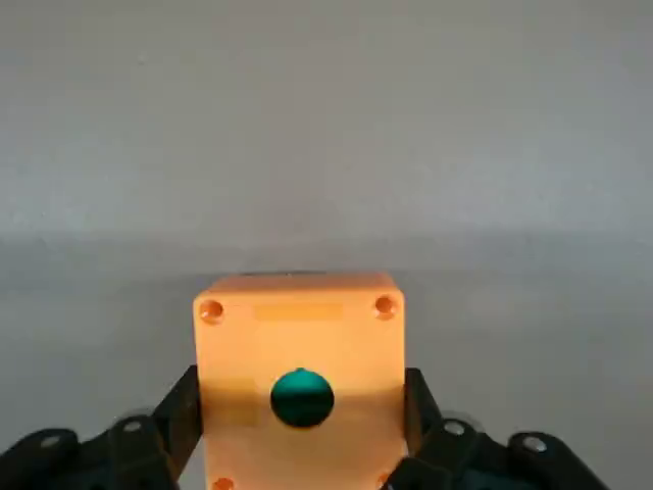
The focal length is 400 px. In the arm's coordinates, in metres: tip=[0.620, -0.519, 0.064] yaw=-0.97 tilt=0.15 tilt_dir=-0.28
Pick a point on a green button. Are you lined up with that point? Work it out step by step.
Green button: at (302, 397)
Where the gripper would land: (307, 379)
Offset right in the image: about -0.003 m
Offset up in the image: about 0.001 m
Image right, in the arm's axes = (cos(yaw), sin(yaw)) = (cos(-0.97), sin(-0.97)) = (0.565, -0.825)
Image up, in the arm's axes = (-sin(yaw), cos(yaw)) = (0.825, 0.565)
Move = offset right * image right + offset up * image up = -0.003 * (0.565, -0.825) + 0.001 * (0.825, 0.565) = (-0.001, 0.003) m
New position = tip + move = (0.620, -0.519) + (-0.001, 0.003) = (0.619, -0.516) m
Length of the move = sqrt((-0.001)^2 + 0.003^2) = 0.003 m
Lined up (within 0.02 m)? 0.003 < 0.02, so yes
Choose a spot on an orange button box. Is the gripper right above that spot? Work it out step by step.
Orange button box: at (300, 368)
Where the gripper would land: (307, 379)
Offset right in the image: about -0.004 m
Offset up in the image: about 0.012 m
Image right, in the arm's axes = (cos(yaw), sin(yaw)) = (cos(-0.97), sin(-0.97)) = (0.565, -0.825)
Image up, in the arm's axes = (-sin(yaw), cos(yaw)) = (0.825, 0.565)
Move = offset right * image right + offset up * image up = -0.004 * (0.565, -0.825) + 0.012 * (0.825, 0.565) = (0.008, 0.010) m
New position = tip + move = (0.620, -0.519) + (0.008, 0.010) = (0.628, -0.509) m
Length of the move = sqrt(0.008^2 + 0.010^2) = 0.013 m
Lined up (within 0.02 m)? 0.013 < 0.02, so yes
